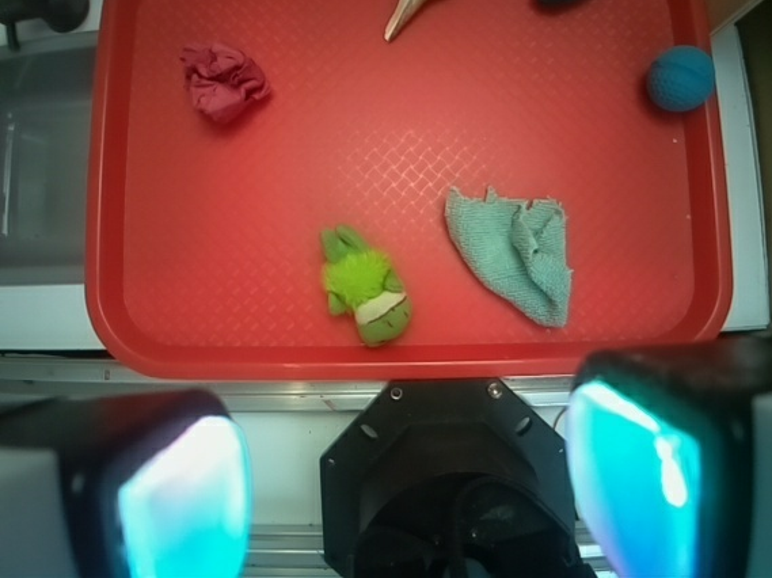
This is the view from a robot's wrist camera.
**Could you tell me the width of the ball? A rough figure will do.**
4 centimeters

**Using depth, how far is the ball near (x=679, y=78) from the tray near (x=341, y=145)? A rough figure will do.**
21 centimeters

